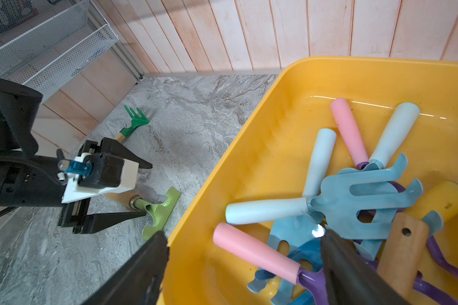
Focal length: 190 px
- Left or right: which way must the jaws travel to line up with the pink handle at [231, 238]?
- Left.
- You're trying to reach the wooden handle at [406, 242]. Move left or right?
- Right.
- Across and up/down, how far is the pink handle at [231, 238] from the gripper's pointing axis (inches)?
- Left 0.7 in, down 4.4 in.
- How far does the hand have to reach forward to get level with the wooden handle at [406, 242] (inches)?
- 1.6 in.
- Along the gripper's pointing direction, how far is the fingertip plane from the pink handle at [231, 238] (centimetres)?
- 8.3 cm.
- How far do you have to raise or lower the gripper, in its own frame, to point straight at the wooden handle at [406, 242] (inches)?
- Down 2.2 in.
